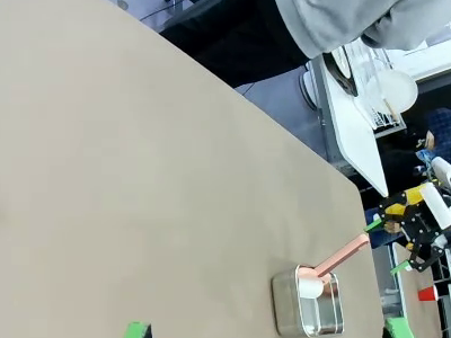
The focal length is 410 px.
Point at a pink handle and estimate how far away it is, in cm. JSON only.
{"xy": [343, 255], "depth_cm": 69.7}
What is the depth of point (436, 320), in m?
2.657
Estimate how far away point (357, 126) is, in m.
1.645
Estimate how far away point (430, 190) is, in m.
0.626
